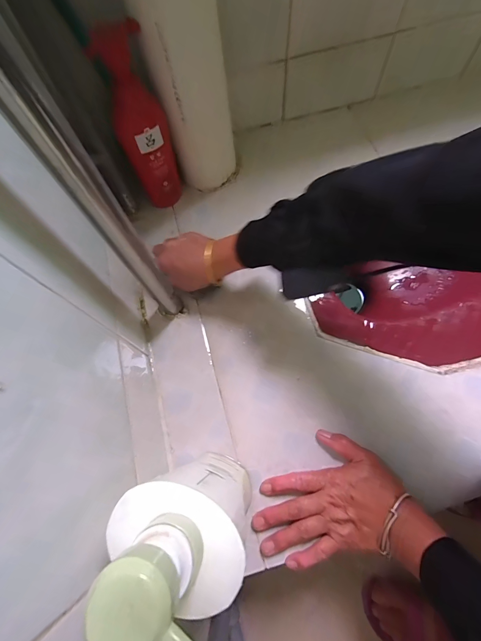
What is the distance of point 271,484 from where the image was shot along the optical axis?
34.6 centimetres

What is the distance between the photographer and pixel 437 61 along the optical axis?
60.3 cm

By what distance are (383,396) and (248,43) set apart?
0.654 metres

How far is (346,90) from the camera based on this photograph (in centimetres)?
58.1

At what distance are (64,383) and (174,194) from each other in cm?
41.2

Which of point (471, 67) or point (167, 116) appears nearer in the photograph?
point (167, 116)

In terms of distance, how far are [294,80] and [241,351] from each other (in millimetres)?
530

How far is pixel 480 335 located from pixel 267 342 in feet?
0.994

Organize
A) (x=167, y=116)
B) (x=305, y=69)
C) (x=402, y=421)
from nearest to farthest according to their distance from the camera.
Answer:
(x=402, y=421) → (x=167, y=116) → (x=305, y=69)

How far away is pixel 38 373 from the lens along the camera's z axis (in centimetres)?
18.0

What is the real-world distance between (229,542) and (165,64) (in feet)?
1.610

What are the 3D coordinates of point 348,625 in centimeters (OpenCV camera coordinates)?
(16.8, 47.5, 44.9)

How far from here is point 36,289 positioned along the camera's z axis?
0.204 metres

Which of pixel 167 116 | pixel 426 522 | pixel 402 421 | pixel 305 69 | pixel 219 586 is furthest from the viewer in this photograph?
pixel 305 69

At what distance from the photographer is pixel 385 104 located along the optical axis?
0.627 metres

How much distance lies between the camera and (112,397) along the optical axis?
266 millimetres

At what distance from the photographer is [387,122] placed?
2.190ft

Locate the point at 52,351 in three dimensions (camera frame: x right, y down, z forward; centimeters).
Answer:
(-13.1, 2.1, 20.1)

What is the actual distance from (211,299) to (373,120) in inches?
22.54

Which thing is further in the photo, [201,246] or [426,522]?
[201,246]

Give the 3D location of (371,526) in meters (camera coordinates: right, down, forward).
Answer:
(0.141, 0.222, 0.310)

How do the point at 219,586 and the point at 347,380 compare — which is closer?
the point at 219,586

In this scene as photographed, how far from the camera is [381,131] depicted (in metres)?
0.665
